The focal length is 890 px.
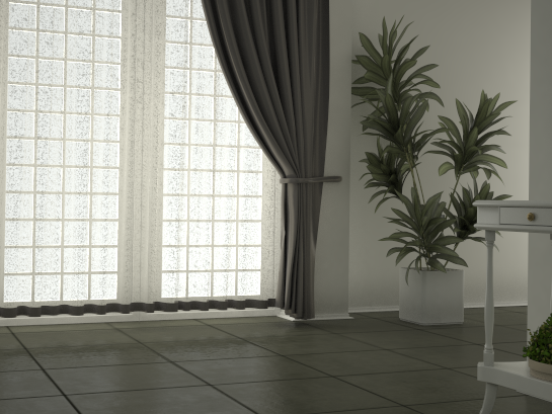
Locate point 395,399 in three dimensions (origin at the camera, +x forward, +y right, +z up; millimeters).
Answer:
(3612, 481, -774)

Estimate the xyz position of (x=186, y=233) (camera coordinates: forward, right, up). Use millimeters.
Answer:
(5654, -563, -166)

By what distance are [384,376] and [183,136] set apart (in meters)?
2.20

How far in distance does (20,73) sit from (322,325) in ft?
7.96

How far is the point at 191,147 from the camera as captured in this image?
566 cm

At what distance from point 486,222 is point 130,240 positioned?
2.80 meters

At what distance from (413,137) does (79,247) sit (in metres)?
2.20

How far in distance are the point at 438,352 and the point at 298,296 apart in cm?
114

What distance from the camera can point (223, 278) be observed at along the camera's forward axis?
569cm

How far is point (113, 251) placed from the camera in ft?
18.1

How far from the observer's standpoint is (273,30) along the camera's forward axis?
5667mm

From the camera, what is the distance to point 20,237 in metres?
5.25

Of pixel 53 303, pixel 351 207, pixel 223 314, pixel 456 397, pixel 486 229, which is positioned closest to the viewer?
pixel 486 229

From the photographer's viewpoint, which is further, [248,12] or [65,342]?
[248,12]

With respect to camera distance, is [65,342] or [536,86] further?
[65,342]

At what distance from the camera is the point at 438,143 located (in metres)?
6.35

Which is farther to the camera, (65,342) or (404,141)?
(404,141)

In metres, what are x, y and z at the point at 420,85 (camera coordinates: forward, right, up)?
(6.71, 1.09, 0.92)

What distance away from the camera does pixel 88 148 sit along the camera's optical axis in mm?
5352

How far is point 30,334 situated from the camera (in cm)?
520

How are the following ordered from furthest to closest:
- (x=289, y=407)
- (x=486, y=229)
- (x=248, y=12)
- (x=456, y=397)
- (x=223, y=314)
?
(x=223, y=314) → (x=248, y=12) → (x=456, y=397) → (x=289, y=407) → (x=486, y=229)

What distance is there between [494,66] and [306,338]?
3000 millimetres

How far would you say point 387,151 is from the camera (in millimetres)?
5764
